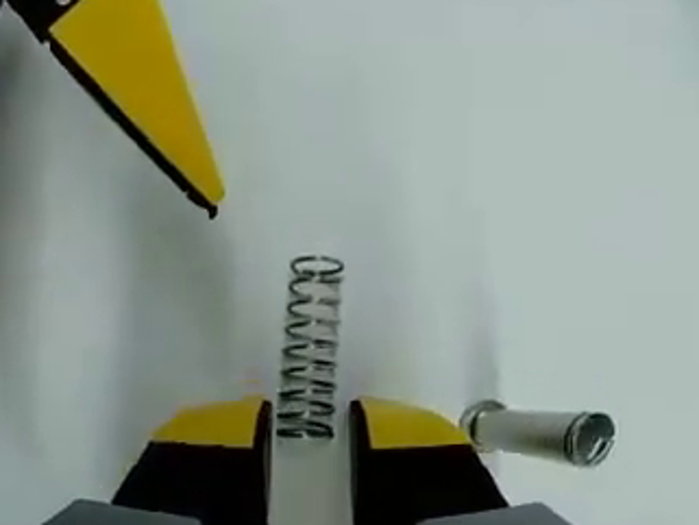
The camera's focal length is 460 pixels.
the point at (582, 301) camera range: 14.8 cm
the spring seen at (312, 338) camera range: 13.5 cm
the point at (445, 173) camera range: 15.6 cm
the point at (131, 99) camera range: 7.0 cm
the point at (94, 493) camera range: 11.2 cm
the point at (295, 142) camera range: 15.3 cm
